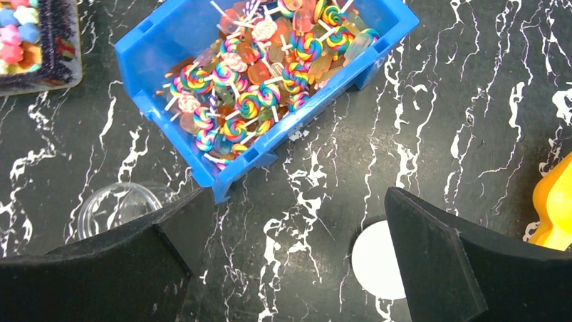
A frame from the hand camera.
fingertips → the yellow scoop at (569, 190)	31 cm
